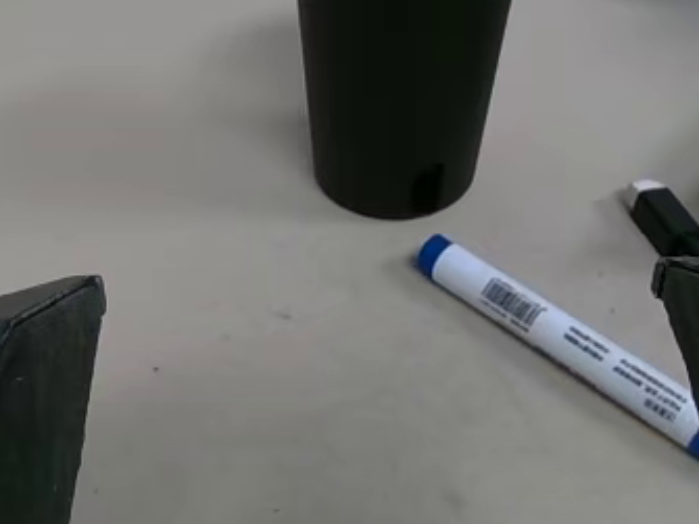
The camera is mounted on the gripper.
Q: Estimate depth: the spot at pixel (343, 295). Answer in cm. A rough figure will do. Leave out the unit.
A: 27
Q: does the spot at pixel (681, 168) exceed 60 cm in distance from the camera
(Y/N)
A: N.
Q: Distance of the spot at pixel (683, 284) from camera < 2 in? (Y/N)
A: N.
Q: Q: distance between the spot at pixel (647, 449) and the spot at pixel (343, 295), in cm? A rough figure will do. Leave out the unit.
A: 10
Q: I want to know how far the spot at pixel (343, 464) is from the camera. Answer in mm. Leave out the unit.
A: 228
